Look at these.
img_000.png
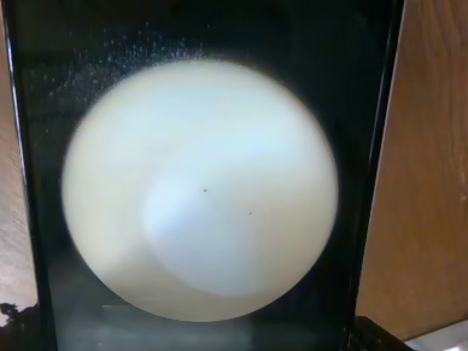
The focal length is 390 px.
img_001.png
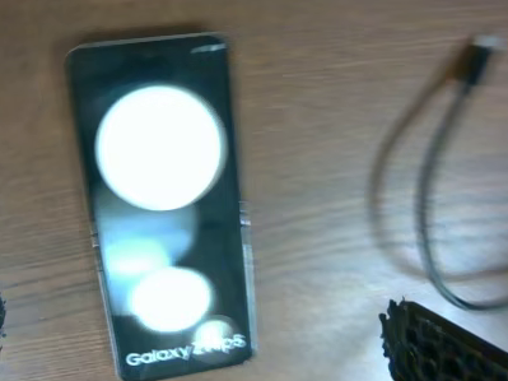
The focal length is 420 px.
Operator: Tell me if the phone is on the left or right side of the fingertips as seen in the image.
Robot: left
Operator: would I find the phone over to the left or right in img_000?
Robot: right
